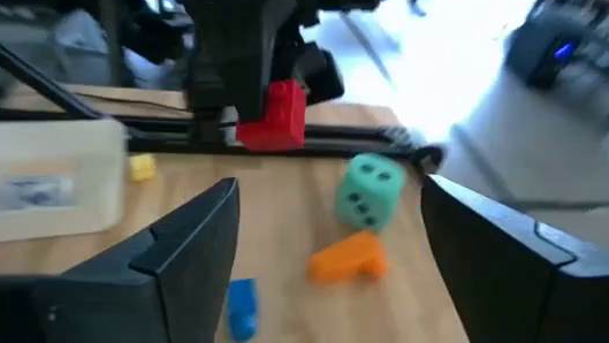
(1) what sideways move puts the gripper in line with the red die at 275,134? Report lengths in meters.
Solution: Something like 0.025 meters to the left.
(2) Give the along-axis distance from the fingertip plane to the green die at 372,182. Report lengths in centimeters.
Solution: That'd be 36.7 centimeters.
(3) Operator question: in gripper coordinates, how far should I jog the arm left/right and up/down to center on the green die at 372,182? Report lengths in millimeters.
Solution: Aligning the claw with the green die at 372,182 in gripper coordinates takes 83 millimeters to the right and 189 millimeters down.
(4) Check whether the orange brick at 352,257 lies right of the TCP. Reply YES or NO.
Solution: YES
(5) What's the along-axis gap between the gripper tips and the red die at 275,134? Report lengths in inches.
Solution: About 3.2 inches.
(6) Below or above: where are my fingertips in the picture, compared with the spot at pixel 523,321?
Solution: In the picture, the fingertips are above the spot at pixel 523,321.
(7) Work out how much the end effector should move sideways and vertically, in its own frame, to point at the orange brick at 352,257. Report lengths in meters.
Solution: It's 0.051 meters to the right and 0.255 meters down in the gripper's frame.
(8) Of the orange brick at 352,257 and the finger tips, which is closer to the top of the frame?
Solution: The finger tips are closer to the top edge than the orange brick at 352,257.
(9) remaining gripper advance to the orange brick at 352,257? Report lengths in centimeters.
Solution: 29.1 centimeters in the pointing direction.
